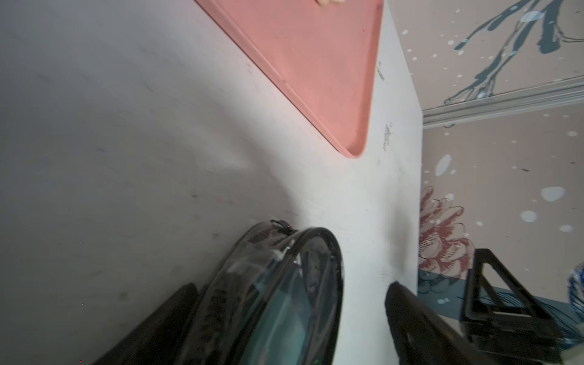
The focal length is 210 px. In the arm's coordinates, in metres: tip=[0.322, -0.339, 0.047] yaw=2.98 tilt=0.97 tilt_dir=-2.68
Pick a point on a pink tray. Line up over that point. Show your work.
Pink tray: at (311, 44)
Going straight down, the gripper lands at: (241, 273)
Error right in the image: about 0.065 m
Error up in the image: about 0.155 m
Image right, in the arm's axes = (cos(yaw), sin(yaw)) = (cos(2.98), sin(2.98)) = (-0.987, 0.161)
Image up, in the arm's axes = (-sin(yaw), cos(yaw)) = (-0.161, -0.987)
Move = error right * image right + error up * image up = 0.065 * (-0.987, 0.161) + 0.155 * (-0.161, -0.987) = (-0.089, -0.143) m
Target = tip + move = (0.322, -0.339) + (-0.089, -0.143) = (0.233, -0.482) m
Distance to move = sqrt((-0.089)^2 + (-0.143)^2) = 0.168 m
Already lined up (within 0.02 m)? 0.168 >= 0.02, so no
